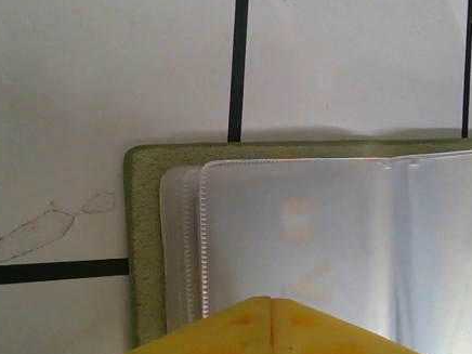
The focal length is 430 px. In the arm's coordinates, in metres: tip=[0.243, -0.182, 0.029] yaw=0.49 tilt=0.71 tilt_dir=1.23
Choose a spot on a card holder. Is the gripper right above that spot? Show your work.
Card holder: pixel (349, 227)
Where the gripper would land: (236, 304)
Offset right in the image ≈ 0.034 m
Offset up in the image ≈ 0.017 m
Image right, in the arm's axes = (cos(yaw), sin(yaw)) = (cos(0.49), sin(0.49)) = (0.882, 0.471)
Image up, in the arm's axes = (-sin(yaw), cos(yaw)) = (-0.471, 0.882)
Move = offset right · image right + offset up · image up = 0.034 · (0.882, 0.471) + 0.017 · (-0.471, 0.882) = (0.022, 0.031) m
Target = tip + move = (0.243, -0.182) + (0.022, 0.031) = (0.265, -0.151) m
Length of the move = √(0.022² + 0.031²) = 0.038 m
Lined up (within 0.02 m)? 0.038 ≥ 0.02, so no
